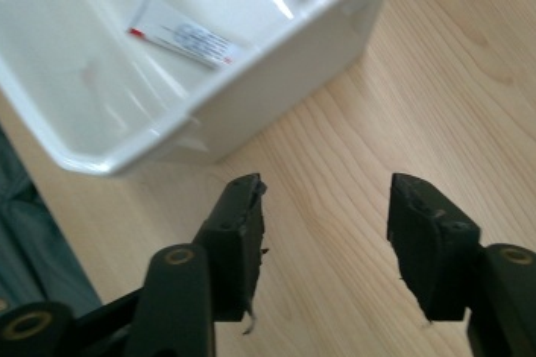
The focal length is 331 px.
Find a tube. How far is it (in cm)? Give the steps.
Location: (183, 35)
Edge pixels: (179, 52), (194, 22)
Size in pixels = √((194 - 179)² + (52 - 22)²) = 34 px
True size ≈ 2.5 cm
Depth = focal length × true size / size in pixels = 331 × 2.5 / 34 = 24.3 cm
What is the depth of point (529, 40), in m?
0.232
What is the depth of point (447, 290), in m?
0.073
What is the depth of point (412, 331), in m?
0.239
